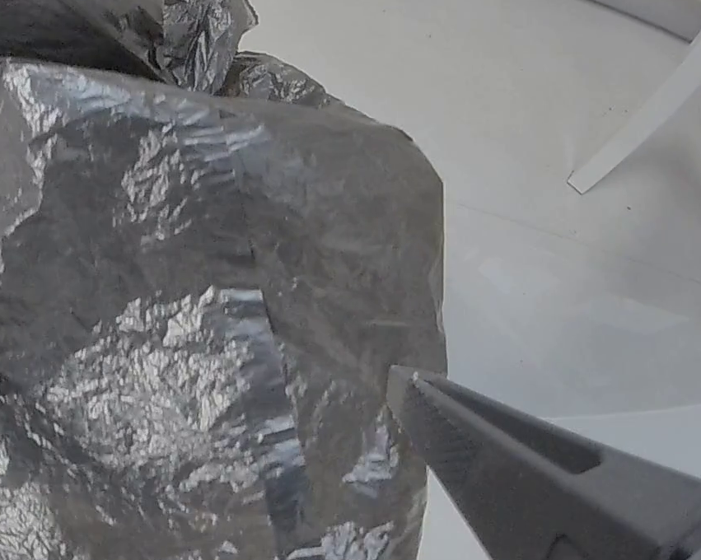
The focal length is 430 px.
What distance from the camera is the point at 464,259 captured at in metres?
0.485

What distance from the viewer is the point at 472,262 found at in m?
0.486

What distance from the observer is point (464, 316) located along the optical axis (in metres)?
0.470

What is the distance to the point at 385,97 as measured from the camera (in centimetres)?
51.9

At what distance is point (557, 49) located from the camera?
23.48 inches

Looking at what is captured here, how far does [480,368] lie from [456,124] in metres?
0.279

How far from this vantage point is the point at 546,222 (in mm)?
513

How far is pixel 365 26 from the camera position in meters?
0.545

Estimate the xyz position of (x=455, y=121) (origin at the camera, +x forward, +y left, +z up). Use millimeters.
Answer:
(528, -138, 186)

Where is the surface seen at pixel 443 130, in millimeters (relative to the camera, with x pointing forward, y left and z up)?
(521, -120, 173)

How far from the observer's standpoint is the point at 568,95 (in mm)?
573

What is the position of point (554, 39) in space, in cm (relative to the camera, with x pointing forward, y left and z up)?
(60.2, -33.9, 33.3)

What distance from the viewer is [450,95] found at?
537mm
